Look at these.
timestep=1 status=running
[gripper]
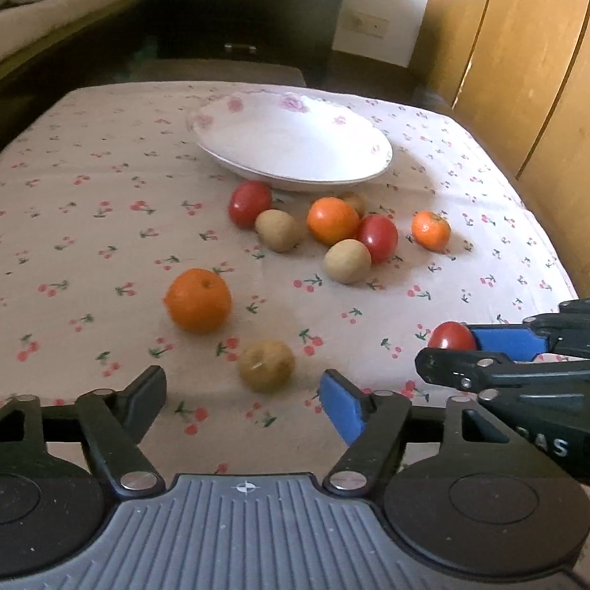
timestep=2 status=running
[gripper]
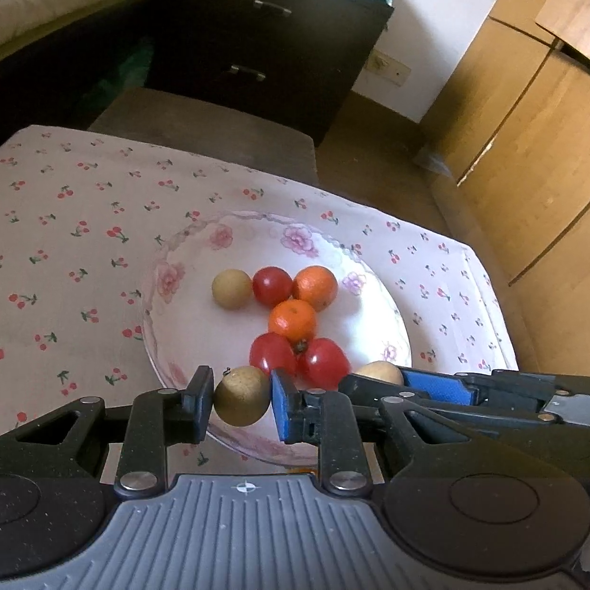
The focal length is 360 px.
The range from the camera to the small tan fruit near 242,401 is 14.0 cm.
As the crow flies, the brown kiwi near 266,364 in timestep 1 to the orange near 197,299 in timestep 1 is 4.7 cm.
